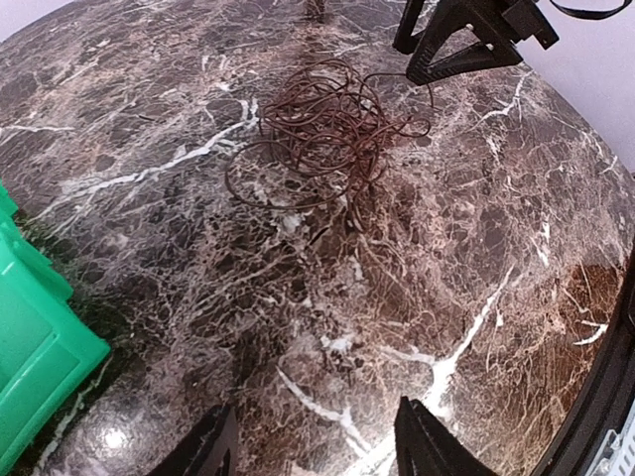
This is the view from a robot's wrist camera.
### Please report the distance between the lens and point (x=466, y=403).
0.180 meters

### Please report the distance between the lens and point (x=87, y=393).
0.153 meters

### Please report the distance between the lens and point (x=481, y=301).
0.210 meters

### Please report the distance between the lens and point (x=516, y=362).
0.195 meters

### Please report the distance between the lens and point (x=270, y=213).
0.215 meters

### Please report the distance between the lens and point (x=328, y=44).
0.301 meters

